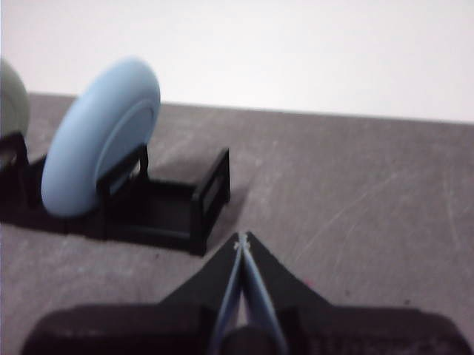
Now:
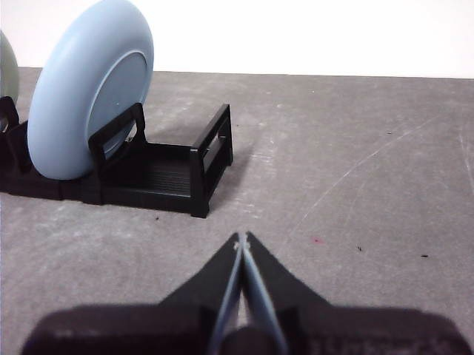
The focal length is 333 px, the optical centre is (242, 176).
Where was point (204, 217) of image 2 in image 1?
[202, 256]
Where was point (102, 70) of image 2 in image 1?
[115, 120]
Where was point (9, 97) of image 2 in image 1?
[20, 133]
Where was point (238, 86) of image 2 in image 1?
[237, 122]
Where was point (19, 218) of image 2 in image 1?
[25, 252]
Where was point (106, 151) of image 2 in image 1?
[111, 189]
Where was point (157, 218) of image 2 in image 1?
[157, 256]
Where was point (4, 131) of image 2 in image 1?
[12, 162]
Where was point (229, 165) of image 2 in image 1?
[227, 202]
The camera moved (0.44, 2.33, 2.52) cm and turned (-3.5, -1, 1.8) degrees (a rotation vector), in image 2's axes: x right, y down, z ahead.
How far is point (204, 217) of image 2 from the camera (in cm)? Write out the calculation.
In image 1: (202, 256)
Lens distortion: small
Without the rotation = (202, 256) rotated by (3.5, 1, -1.8) degrees = (211, 236)
Parallax in y = 236 - 217 = 19 px
Pixels from centre = 236 - 176 = 60 px
Depth = (focal length × move down - pixels from centre × move ahead) / parallax = (333 × 2.33 - 60 × 2.52) / 19 = (775.89 - 151.2) / 19 = 624.69 / 19 = 32.9 cm
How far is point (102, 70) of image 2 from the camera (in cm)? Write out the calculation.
In image 1: (115, 120)
Lens distortion: small
Without the rotation = (115, 120) rotated by (3.5, 1, -1.8) degrees = (118, 103)
Parallax in y = 103 - 70 = 33 px
Pixels from centre = 103 - 176 = -73 px
Depth = (focal length × move down - pixels from centre × move ahead) / parallax = (333 × 2.33 - (-73) × 2.52) / 33 = (775.89 - (-183.96)) / 33 = 959.85 / 33 = 29.1 cm
